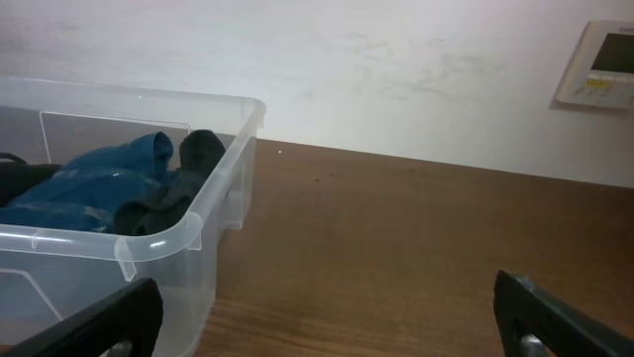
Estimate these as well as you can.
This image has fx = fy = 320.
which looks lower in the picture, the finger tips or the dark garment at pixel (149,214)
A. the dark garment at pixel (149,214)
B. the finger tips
B
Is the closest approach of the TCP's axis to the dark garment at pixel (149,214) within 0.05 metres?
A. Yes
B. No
B
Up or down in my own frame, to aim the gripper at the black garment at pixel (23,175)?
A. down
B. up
A
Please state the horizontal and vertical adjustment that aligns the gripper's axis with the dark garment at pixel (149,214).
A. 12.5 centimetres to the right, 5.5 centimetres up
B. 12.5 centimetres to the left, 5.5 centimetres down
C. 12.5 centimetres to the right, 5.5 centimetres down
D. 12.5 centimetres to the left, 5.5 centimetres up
B
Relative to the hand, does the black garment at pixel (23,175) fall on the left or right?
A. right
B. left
B
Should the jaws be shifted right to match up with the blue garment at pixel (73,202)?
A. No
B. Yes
A
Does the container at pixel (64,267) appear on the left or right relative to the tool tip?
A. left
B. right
A
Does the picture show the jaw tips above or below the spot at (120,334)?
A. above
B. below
A
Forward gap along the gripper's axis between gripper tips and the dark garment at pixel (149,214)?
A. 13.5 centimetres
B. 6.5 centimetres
A
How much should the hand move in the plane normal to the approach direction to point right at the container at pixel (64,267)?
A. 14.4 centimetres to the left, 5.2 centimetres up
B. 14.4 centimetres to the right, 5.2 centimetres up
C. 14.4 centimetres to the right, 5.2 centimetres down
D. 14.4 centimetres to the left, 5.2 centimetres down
D
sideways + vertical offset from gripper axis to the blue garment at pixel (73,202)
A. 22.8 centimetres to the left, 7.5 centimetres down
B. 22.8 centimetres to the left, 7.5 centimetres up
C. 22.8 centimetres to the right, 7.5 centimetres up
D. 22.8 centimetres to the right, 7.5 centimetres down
A
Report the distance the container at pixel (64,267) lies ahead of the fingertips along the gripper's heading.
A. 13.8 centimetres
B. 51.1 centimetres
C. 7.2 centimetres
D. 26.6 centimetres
C
